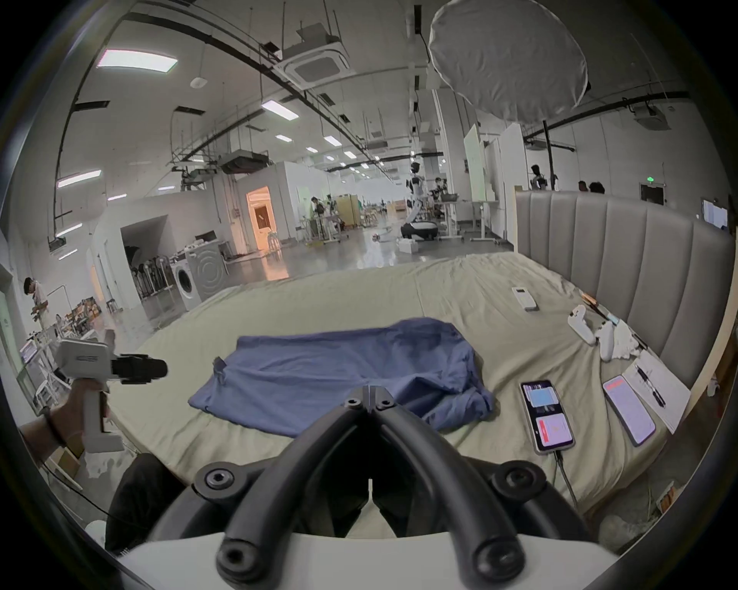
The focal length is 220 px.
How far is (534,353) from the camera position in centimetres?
38.5

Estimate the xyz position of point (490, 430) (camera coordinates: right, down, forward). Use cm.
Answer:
(19.1, 21.4, 26.6)

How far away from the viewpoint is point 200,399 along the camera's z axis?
1.288 feet

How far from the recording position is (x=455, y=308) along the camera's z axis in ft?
2.071

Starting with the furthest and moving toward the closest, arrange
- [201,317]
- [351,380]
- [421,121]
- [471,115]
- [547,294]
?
[421,121], [471,115], [201,317], [547,294], [351,380]

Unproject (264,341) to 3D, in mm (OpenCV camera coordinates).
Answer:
(-319, 141, 610)

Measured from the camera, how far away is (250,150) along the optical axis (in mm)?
5625

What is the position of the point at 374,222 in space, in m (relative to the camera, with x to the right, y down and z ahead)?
(0.169, -2.267, 6.565)

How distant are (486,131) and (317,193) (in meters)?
5.664

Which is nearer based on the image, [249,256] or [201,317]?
[201,317]

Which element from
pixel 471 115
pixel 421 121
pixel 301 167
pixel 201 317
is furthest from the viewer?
pixel 301 167

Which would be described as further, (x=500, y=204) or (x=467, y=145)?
(x=467, y=145)

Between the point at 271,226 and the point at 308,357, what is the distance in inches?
293.20

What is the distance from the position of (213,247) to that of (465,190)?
552.0 cm

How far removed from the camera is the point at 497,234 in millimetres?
3432

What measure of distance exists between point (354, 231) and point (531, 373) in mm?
6580

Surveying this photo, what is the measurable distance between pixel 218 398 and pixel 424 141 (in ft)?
25.002

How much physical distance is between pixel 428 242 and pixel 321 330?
11.888 ft

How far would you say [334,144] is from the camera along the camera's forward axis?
6185 millimetres

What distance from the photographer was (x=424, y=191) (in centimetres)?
368.8

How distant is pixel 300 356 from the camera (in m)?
0.532

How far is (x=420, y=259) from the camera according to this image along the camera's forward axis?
294.8 centimetres

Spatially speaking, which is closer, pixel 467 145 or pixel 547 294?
pixel 547 294
